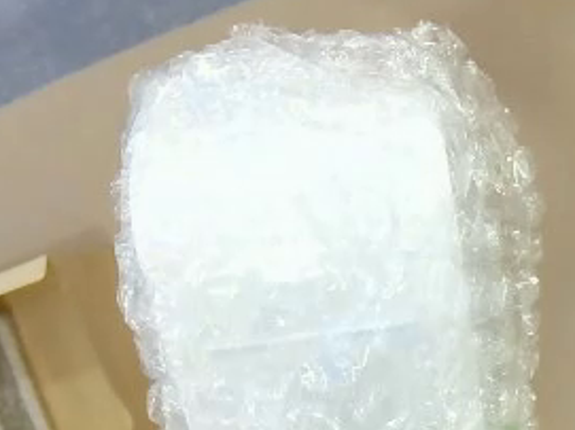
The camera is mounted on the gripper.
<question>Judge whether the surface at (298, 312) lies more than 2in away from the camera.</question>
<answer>Yes.</answer>
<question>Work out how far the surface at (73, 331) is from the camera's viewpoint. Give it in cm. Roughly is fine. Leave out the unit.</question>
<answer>60</answer>
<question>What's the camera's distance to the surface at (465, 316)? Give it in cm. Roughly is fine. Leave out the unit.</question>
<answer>10</answer>
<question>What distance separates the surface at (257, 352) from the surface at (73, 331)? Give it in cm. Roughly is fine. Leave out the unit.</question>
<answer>52</answer>
